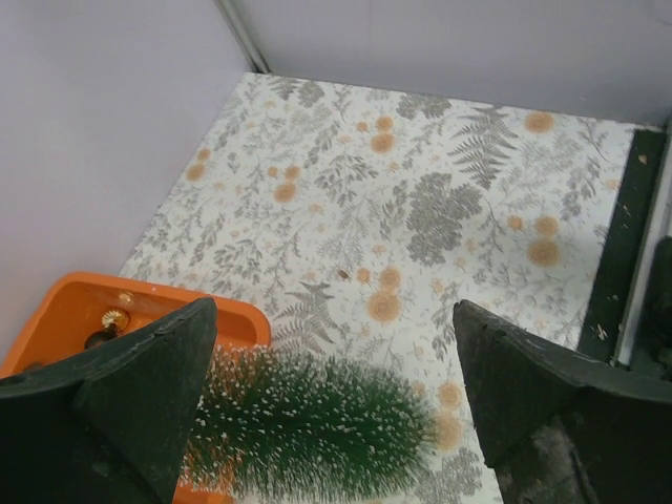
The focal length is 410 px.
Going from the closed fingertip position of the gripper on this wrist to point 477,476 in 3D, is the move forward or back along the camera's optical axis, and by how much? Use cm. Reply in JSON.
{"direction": "forward", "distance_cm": 30.3}

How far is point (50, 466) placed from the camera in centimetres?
6.5

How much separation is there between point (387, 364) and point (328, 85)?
0.526 meters

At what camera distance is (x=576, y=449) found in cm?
7.3

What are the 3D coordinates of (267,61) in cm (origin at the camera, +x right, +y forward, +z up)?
(-14.7, 85.5, 40.8)

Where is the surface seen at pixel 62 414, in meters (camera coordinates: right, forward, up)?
(-0.045, 0.067, -0.026)

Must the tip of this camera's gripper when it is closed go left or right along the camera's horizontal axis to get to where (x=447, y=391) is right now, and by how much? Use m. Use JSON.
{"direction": "right", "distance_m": 0.136}

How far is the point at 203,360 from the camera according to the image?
13.6 centimetres

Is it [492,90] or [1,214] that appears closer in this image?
[1,214]

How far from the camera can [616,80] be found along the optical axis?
0.574 meters

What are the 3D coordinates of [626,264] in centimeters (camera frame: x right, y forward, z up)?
(36.5, 51.1, -1.0)

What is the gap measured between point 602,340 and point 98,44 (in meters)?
0.781

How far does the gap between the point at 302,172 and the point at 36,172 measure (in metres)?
0.384

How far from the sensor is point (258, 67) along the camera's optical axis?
855mm

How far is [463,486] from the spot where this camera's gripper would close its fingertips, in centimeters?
41.0

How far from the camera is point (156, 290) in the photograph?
546 millimetres

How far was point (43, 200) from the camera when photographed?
22.64 inches

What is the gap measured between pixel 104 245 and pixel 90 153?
153mm

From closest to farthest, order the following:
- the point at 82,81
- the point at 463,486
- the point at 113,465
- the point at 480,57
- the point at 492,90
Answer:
1. the point at 113,465
2. the point at 463,486
3. the point at 82,81
4. the point at 480,57
5. the point at 492,90

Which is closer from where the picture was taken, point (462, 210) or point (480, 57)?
point (462, 210)

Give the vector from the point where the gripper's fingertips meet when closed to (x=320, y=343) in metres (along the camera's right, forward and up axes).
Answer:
(-0.021, 0.416, -0.102)

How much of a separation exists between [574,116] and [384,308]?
40.3 cm

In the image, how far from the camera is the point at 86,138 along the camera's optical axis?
23.77 inches

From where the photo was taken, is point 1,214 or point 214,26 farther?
point 214,26

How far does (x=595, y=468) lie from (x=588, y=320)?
504 millimetres

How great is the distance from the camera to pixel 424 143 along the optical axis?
65.4 cm

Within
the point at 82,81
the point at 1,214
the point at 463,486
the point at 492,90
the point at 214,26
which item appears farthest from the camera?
the point at 214,26
